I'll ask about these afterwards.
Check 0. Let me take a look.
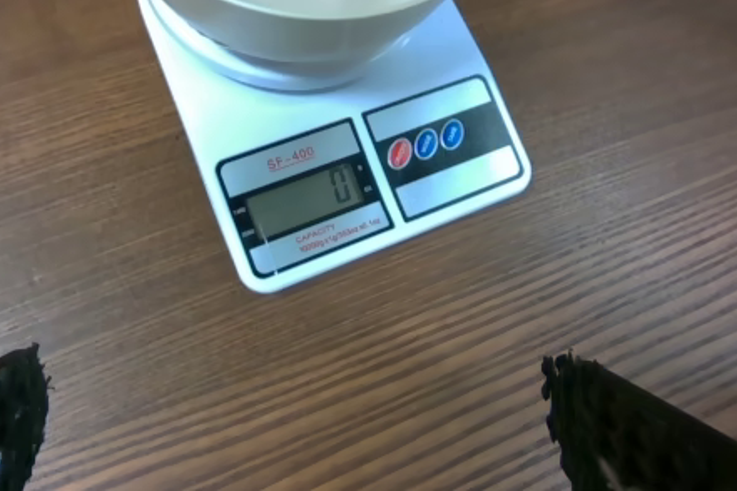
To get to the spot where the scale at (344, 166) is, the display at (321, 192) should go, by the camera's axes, 11 mm right, 12 mm up and 4 mm forward.
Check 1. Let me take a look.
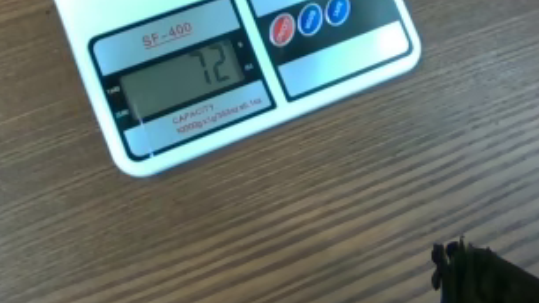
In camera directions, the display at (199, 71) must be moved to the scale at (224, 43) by 11 mm right, 12 mm up and 4 mm forward.
